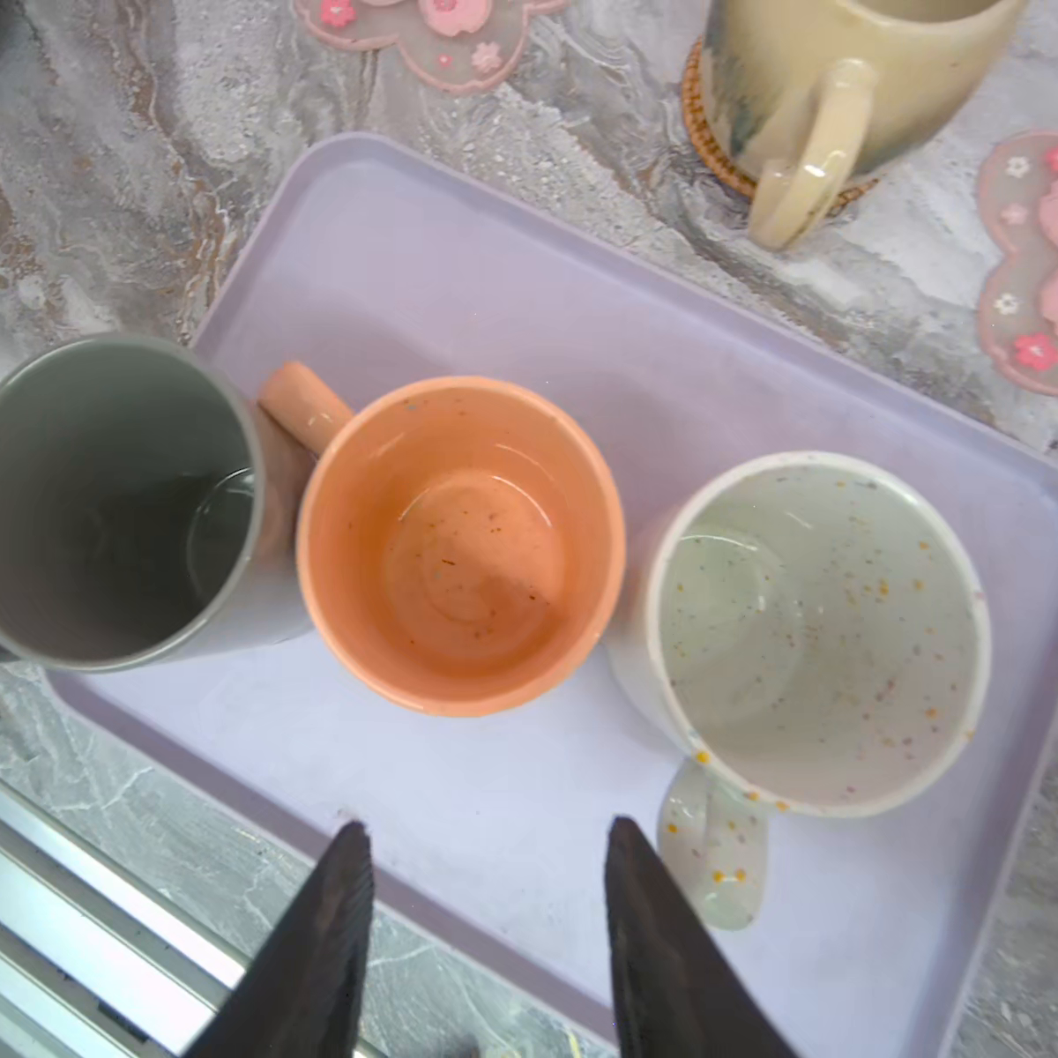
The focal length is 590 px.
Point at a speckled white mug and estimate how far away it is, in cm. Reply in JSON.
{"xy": [815, 633], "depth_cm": 23.3}
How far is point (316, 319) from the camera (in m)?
0.273
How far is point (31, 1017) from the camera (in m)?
0.237
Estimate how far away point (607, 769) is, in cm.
24.2
